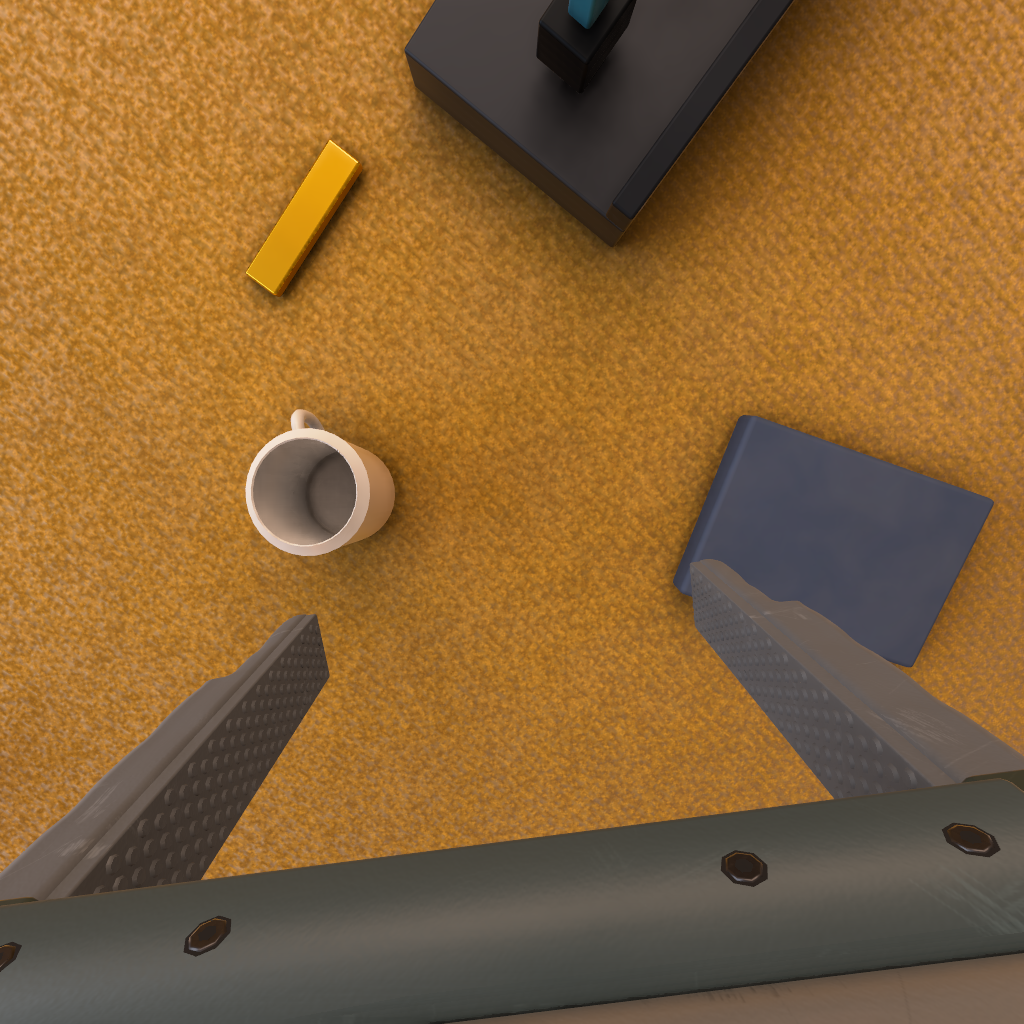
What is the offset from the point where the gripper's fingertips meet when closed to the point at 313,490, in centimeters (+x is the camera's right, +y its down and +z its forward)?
(-13.8, -5.3, 20.9)

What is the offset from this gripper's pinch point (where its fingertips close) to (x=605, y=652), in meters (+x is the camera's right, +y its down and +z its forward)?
(0.072, 0.068, 0.238)

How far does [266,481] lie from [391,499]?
79 mm

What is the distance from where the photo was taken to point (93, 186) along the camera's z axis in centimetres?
38.0

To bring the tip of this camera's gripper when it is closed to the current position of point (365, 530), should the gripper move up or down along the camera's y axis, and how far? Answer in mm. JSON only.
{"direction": "up", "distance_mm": 26}

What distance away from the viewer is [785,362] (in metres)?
0.40

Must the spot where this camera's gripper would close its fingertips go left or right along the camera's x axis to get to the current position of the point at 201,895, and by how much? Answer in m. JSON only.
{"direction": "left", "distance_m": 0.035}

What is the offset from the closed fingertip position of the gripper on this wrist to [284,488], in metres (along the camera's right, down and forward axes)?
(-0.146, -0.053, 0.177)

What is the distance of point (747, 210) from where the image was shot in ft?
1.26

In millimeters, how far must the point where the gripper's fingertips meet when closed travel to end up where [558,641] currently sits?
246

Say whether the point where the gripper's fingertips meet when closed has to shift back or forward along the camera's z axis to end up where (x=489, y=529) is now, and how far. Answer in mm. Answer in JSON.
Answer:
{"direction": "forward", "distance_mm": 219}

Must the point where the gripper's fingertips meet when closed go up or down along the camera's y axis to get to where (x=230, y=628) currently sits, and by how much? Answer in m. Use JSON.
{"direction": "down", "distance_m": 0.049}

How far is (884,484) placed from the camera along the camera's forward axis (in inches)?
15.51

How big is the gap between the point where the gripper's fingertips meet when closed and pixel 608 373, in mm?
249

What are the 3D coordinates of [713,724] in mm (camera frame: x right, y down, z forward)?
(156, 164, 454)

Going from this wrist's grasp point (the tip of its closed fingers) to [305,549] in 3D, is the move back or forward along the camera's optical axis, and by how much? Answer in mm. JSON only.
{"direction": "forward", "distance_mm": 133}

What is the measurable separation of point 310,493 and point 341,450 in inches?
3.66

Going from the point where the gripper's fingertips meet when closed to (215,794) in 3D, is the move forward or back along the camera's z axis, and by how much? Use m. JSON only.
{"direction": "back", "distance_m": 0.076}

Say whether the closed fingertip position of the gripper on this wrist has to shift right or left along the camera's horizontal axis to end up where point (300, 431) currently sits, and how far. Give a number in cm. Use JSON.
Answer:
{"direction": "left", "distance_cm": 12.0}

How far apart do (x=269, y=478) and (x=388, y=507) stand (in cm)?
7.6
